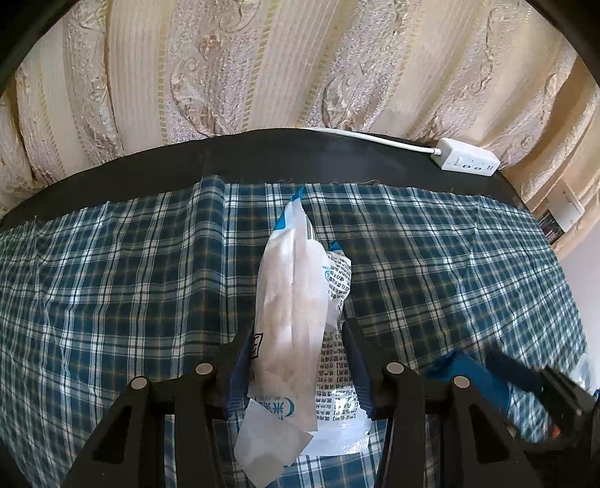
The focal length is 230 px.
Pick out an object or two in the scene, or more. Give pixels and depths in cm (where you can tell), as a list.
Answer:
- white plastic packet [290,311]: 9.8 cm
- plaid cloth [112,282]: 13.3 cm
- white box [566,210]

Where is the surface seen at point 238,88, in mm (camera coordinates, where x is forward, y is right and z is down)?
(186, -67, -185)

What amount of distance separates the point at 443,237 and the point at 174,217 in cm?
25.1

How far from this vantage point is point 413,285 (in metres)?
0.166

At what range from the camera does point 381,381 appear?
2.84 inches

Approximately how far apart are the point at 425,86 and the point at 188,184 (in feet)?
1.001

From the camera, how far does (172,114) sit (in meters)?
0.190

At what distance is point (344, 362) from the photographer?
9.9 centimetres

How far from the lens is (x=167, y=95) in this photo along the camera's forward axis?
166mm

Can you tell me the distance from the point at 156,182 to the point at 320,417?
0.791 feet

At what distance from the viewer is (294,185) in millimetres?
206

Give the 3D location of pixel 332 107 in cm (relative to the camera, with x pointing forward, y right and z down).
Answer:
(22.3, 3.7, -18.3)

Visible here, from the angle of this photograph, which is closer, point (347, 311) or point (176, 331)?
point (176, 331)

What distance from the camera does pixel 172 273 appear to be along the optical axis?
0.471ft

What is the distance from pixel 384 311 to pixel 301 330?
0.081 m

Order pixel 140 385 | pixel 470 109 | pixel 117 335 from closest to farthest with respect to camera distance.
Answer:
pixel 140 385
pixel 117 335
pixel 470 109

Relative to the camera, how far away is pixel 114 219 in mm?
161

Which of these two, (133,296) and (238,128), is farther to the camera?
(238,128)
